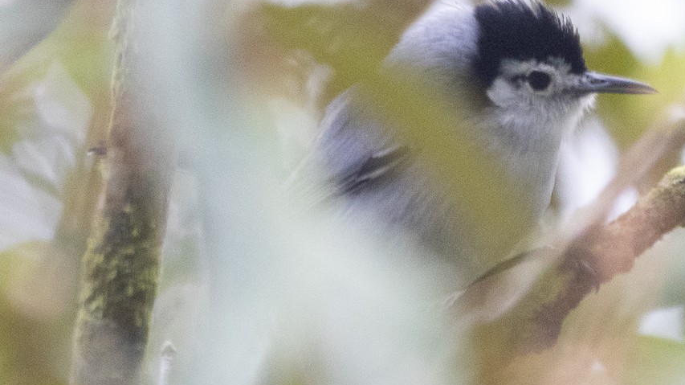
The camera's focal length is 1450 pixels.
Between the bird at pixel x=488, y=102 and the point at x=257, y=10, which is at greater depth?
The bird at pixel x=488, y=102

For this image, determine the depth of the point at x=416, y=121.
About 123 mm

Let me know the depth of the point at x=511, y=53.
About 227 mm

